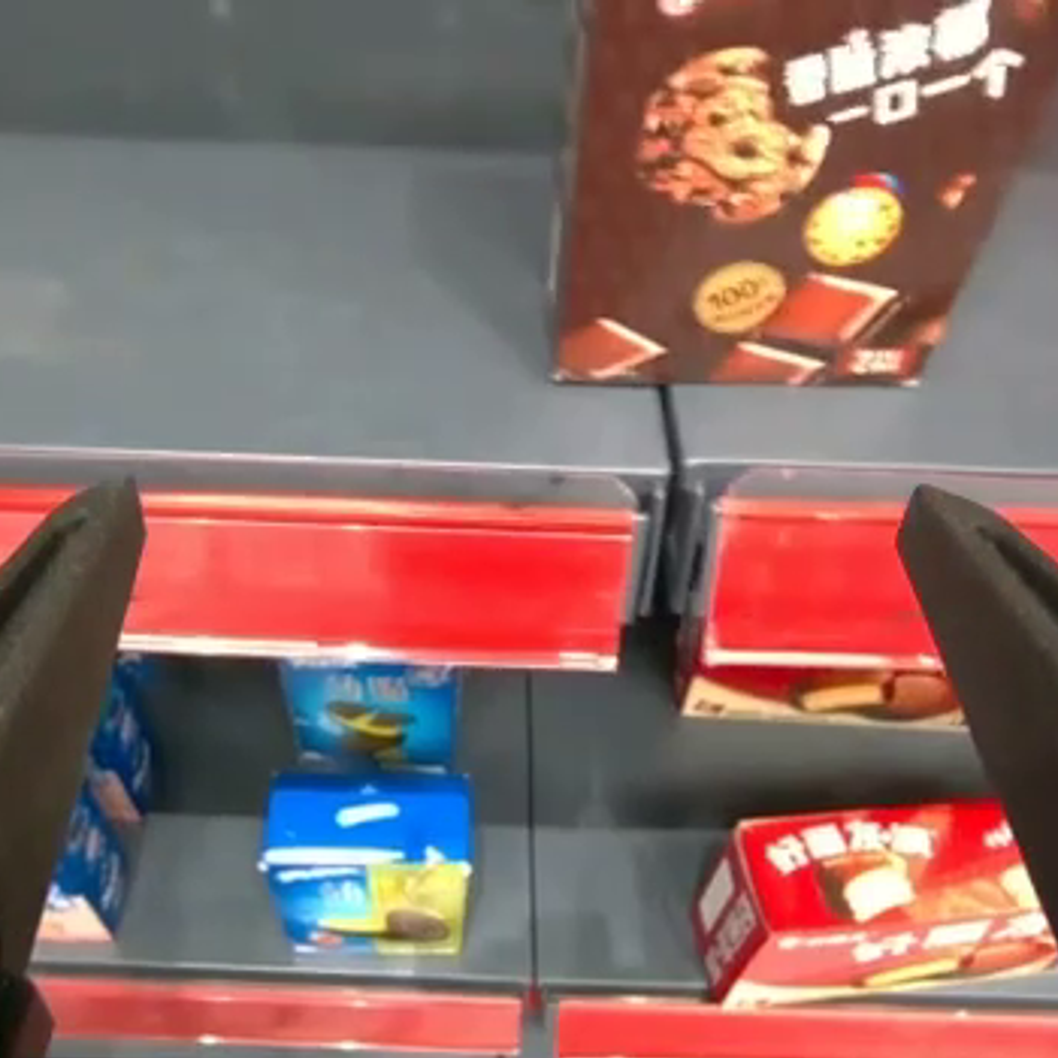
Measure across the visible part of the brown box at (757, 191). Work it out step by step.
Physical size ≈ 8.7 cm
Opposite edges: (566, 191), (1002, 191)
Size in the image = 1002 - 566 = 436 px
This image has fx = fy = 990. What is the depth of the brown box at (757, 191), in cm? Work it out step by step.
Distance from the camera = focal length * physical size / size in the image = 990 * 8.7 / 436 = 19.8 cm
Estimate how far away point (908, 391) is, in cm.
23.6
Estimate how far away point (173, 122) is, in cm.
31.9
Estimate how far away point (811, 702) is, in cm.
66.0
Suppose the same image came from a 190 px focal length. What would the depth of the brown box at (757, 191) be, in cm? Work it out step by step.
Distance from the camera = focal length * physical size / size in the image = 190 * 8.7 / 436 = 3.8 cm
